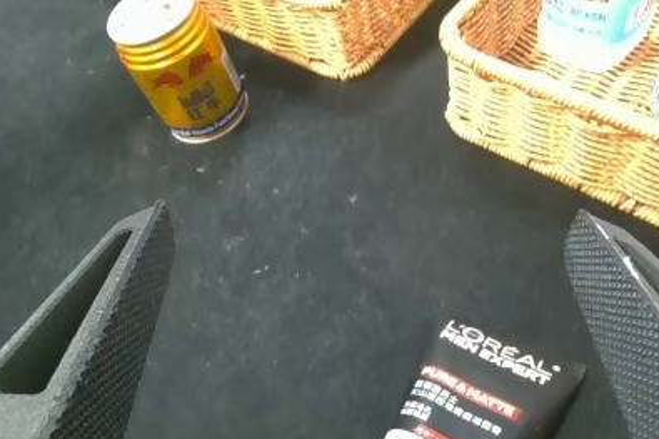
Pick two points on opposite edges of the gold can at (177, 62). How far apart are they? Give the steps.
Actual span: about 6.2 cm
Opposite edges: (139, 85), (220, 39)
Span in the image = sqrt((220 - 139)^2 + (85 - 39)^2) = 93 px
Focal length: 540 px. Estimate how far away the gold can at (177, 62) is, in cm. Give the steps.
Distance = focal length * actual span / span in the image = 540 * 6.2 / 93 = 36.0 cm
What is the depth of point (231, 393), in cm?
30.0
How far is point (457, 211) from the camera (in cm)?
32.5
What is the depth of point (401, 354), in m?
0.29
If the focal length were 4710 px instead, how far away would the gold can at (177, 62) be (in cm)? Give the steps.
Distance = focal length * actual span / span in the image = 4710 * 6.2 / 93 = 314.0 cm
